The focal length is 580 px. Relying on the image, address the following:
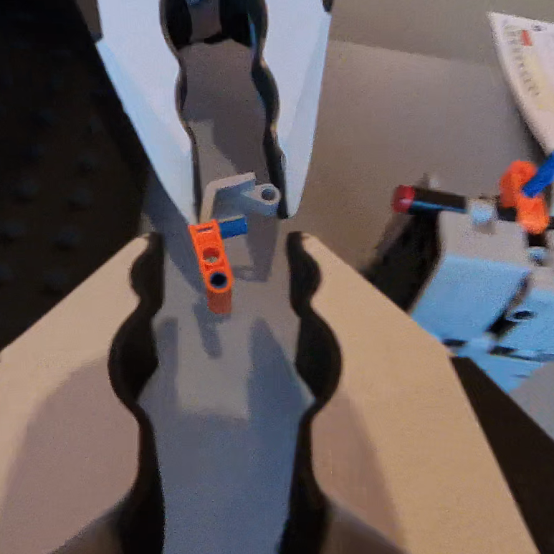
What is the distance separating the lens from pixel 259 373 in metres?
0.249

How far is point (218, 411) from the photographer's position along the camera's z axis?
0.775ft

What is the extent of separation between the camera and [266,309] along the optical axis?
10.41 inches

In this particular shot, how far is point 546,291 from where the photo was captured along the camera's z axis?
15.9cm

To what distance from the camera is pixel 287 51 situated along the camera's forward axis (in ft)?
0.594

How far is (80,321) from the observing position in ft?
0.329

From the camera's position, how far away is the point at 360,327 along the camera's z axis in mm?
102

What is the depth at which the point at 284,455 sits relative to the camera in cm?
23.3
